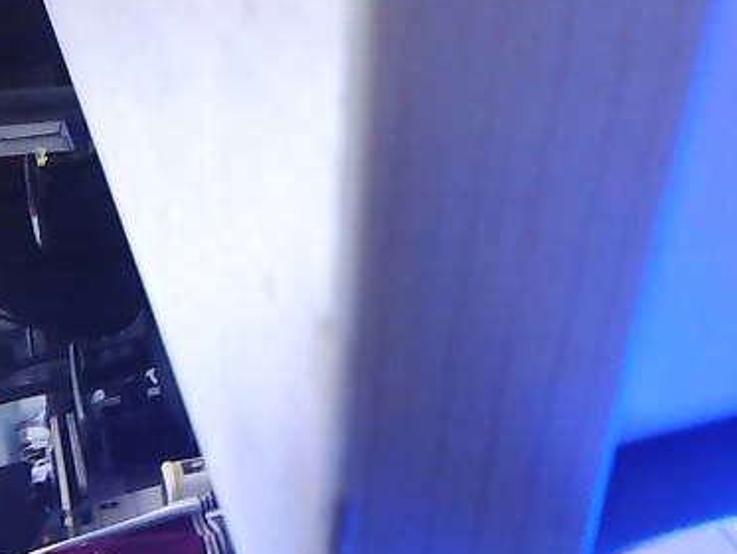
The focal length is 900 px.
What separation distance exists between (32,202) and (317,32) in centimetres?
171.4

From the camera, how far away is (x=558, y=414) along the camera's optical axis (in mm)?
70

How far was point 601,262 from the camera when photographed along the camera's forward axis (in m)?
0.064

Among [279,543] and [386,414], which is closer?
[386,414]

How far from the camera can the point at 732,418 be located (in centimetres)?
8.2

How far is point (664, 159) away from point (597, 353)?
1.6cm

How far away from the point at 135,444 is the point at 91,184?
2.098 meters

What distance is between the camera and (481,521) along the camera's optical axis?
7.4 cm

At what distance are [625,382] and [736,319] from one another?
11mm

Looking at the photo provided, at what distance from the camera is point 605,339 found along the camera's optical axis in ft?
0.223

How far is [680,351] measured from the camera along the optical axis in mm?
74

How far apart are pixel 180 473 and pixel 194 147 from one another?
3595 mm

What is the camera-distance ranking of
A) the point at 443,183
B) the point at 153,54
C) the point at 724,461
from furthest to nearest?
the point at 153,54, the point at 724,461, the point at 443,183

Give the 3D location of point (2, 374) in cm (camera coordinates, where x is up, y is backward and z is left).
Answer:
(-34.6, -317.3, 129.5)

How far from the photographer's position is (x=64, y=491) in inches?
140.64

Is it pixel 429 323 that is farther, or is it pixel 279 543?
pixel 279 543

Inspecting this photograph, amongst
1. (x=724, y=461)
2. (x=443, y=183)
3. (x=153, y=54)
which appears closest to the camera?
(x=443, y=183)

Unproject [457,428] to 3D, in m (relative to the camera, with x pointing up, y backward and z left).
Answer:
(-0.011, -0.069, -0.007)

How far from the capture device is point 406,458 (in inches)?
2.73

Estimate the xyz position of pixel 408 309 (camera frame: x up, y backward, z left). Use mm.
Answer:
(-2, -63, -3)

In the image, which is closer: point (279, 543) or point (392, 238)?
point (392, 238)

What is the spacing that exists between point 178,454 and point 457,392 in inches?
146.66

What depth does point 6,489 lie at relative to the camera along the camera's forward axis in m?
3.620
